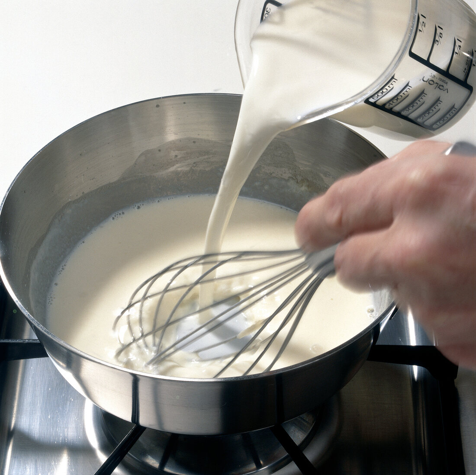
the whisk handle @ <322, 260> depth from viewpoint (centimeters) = 40
